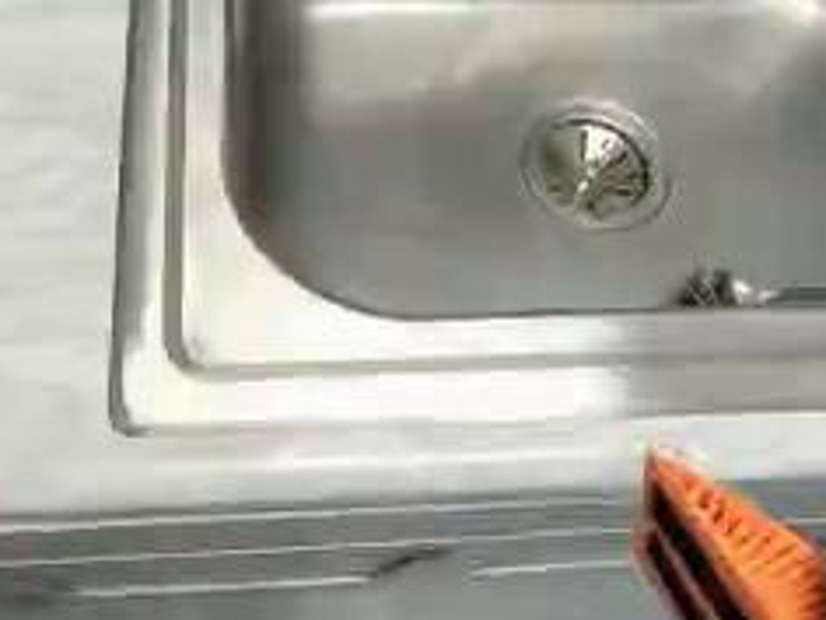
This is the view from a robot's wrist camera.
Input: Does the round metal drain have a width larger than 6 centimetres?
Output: Yes
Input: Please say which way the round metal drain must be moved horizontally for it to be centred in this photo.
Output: Left
